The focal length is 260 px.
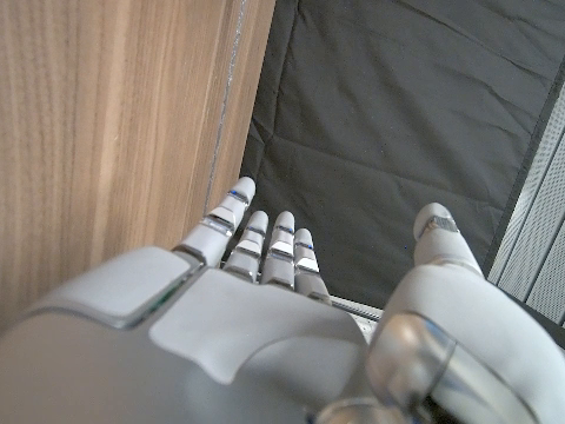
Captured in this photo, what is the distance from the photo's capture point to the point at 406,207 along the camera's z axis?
743 millimetres

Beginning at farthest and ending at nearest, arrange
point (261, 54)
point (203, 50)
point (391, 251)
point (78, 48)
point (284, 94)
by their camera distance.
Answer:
point (391, 251) → point (284, 94) → point (261, 54) → point (203, 50) → point (78, 48)

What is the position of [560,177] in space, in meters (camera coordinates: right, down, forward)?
(1.528, -0.177, 1.278)

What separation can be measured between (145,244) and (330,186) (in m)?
0.531

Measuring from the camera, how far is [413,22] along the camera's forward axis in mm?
659

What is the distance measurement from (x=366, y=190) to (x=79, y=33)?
0.677 m

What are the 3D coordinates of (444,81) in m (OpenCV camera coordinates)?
(0.447, -0.331, 0.685)

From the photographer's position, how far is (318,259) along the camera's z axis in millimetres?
769

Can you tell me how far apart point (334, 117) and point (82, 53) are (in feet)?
2.006

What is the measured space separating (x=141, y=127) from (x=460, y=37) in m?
0.824

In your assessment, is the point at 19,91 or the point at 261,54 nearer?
the point at 19,91

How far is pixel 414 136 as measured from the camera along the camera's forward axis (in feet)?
2.323

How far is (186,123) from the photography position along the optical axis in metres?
0.313

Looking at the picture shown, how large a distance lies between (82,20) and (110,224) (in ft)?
0.410

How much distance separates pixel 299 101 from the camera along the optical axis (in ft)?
2.254

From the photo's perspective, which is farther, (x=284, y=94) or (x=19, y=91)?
(x=284, y=94)

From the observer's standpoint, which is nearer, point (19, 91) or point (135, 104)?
point (19, 91)

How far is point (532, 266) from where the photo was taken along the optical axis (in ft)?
4.251

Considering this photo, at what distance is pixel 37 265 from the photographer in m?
0.164

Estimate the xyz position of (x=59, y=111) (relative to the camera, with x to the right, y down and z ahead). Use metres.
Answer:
(-0.116, -0.049, 0.154)

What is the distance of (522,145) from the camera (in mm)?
719

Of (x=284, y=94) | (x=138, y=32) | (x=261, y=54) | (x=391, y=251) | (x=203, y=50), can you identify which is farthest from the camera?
(x=391, y=251)

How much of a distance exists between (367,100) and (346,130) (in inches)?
3.54
